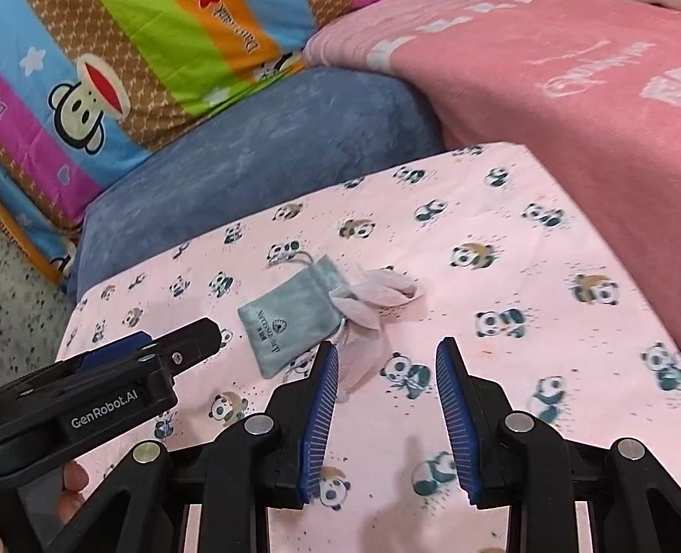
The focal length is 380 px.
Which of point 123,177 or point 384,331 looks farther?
point 123,177

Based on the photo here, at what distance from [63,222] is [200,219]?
0.52m

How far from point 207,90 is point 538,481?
3.030ft

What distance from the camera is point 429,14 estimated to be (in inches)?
26.40

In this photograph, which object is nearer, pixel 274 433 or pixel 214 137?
pixel 274 433

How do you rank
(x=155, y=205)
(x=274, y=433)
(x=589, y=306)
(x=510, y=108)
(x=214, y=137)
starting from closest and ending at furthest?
(x=274, y=433) → (x=589, y=306) → (x=510, y=108) → (x=155, y=205) → (x=214, y=137)

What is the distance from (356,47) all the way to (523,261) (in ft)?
2.08

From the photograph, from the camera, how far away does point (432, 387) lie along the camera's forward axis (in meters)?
0.23

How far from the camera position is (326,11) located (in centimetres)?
78.6

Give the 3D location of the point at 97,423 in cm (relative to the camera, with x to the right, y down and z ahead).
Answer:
(-8.8, 5.2, 10.7)

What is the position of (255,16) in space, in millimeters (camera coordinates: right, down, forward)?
(-215, -590, 709)

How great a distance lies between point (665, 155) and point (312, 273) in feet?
1.12

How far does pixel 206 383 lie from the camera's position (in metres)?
0.29

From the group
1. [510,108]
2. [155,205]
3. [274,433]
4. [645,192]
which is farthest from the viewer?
[155,205]

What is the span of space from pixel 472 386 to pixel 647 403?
166mm

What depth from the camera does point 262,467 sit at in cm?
7.5

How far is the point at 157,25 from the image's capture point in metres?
0.60

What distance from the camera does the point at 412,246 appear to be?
1.027ft

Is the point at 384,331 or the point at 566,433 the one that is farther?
the point at 384,331

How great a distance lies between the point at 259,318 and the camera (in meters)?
0.31

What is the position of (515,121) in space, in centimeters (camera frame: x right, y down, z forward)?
(21.0, -19.1, 40.1)

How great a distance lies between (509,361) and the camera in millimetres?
218

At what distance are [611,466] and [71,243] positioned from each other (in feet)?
3.52
